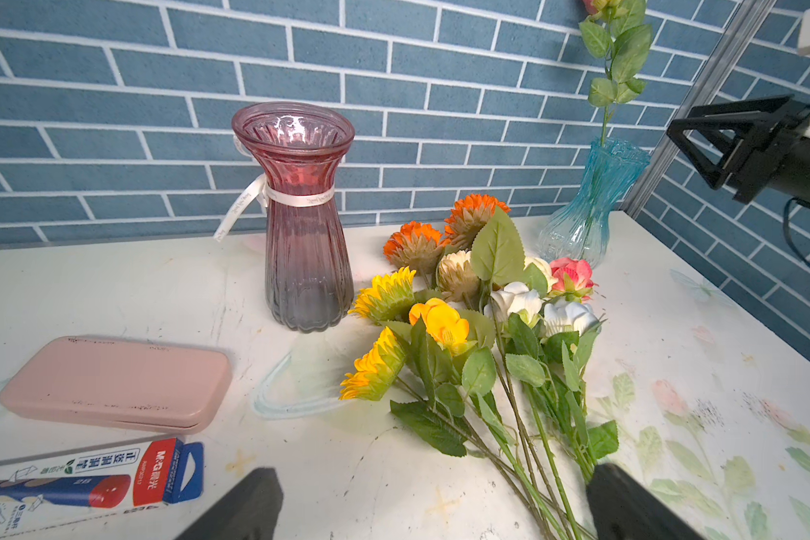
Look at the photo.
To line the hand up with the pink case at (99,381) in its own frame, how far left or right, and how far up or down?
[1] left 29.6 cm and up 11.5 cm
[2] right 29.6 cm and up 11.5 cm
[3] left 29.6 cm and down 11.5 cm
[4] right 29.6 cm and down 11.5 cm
3
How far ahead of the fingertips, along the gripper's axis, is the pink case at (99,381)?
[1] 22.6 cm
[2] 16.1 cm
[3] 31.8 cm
2
